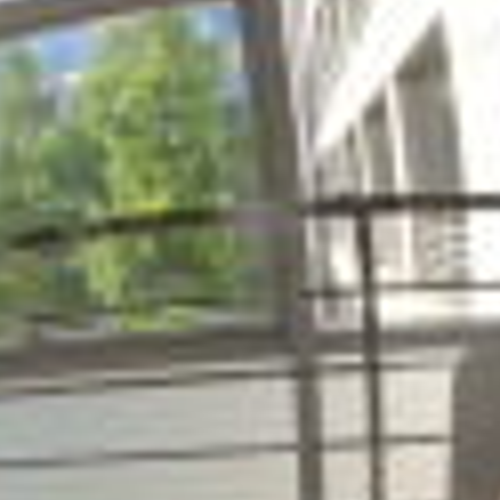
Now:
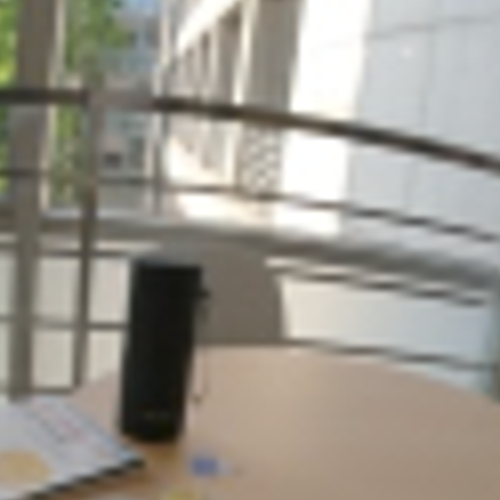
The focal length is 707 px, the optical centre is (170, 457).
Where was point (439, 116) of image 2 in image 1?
out of view
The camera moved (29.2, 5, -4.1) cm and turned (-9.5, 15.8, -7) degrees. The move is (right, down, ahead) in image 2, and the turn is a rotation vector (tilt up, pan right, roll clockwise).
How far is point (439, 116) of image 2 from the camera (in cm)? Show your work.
Match in image 1: out of view, so can't triangulate
Depth by eye ≈ 240.5 cm
